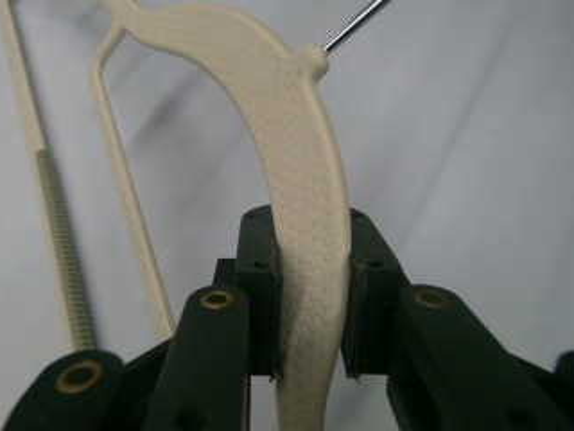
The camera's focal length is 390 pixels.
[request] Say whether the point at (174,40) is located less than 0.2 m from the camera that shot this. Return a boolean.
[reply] True
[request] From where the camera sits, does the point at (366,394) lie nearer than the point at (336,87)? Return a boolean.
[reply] True
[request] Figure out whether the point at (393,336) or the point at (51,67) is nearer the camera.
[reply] The point at (393,336)
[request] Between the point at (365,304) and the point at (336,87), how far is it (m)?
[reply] 0.119 m
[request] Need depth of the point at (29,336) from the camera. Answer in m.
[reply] 0.139 m
